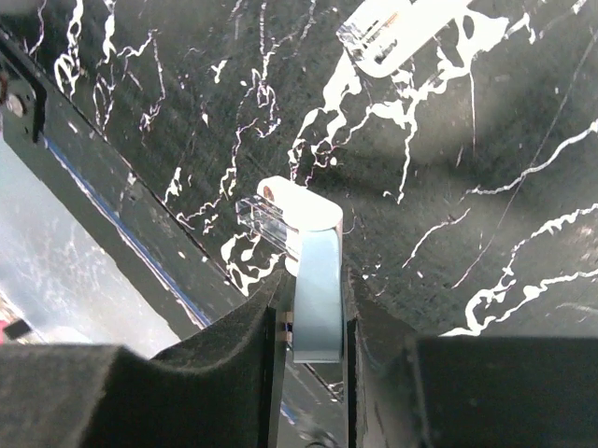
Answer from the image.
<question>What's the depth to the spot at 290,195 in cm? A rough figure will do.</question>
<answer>19cm</answer>
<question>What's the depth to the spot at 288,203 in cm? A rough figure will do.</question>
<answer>18cm</answer>
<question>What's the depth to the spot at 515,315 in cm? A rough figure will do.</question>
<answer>20cm</answer>
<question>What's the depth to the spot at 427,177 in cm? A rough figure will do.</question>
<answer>20cm</answer>
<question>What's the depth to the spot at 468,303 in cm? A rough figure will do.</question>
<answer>21cm</answer>
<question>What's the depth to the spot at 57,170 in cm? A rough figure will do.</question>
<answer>42cm</answer>
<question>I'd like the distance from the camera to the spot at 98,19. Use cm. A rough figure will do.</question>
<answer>29cm</answer>
